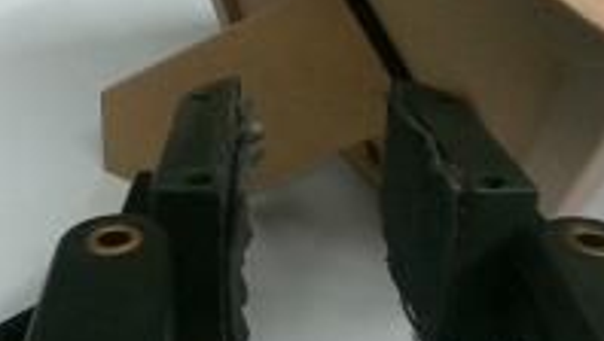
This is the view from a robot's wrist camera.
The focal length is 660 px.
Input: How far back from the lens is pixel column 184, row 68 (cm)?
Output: 14.9
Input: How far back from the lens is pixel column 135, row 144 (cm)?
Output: 16.6
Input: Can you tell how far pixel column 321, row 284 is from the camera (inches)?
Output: 6.9
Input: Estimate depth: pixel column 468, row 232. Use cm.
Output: 7.2
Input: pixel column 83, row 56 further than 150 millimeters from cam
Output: Yes.
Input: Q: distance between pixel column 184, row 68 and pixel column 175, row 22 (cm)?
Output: 8.3
